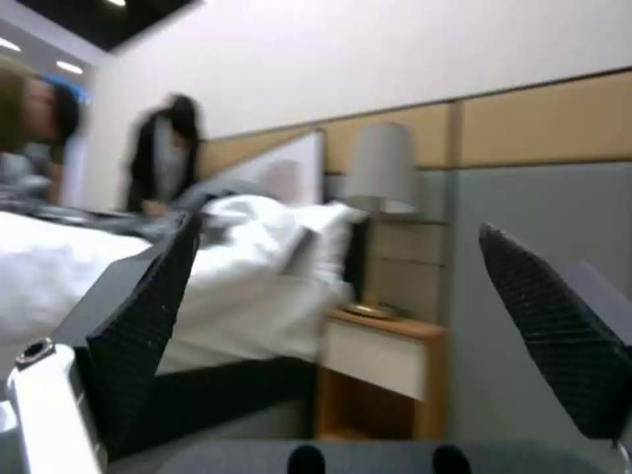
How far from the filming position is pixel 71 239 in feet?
2.004

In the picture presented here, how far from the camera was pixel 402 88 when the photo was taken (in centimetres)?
150.4

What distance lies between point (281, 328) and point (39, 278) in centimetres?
65.3

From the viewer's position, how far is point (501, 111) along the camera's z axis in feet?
3.987

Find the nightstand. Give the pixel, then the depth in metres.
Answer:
[385, 369], 1.088 metres

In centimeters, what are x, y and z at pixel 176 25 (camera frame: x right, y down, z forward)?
(-125.8, -141.1, 282.2)

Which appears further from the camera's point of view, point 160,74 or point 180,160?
point 160,74

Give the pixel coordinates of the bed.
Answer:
[59, 270]

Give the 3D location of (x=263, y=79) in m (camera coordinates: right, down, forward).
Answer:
(-0.356, -0.768, 2.087)

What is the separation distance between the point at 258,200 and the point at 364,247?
0.547 metres

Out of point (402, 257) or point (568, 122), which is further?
point (402, 257)

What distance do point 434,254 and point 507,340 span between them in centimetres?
35.5

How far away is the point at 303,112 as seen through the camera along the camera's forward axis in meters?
1.860

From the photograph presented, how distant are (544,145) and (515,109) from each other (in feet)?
0.469

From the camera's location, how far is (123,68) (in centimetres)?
343.7

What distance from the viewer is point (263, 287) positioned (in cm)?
99.7

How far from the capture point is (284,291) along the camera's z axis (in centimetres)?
109.8

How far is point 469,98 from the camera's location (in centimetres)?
129.0

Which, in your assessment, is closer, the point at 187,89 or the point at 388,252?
the point at 388,252
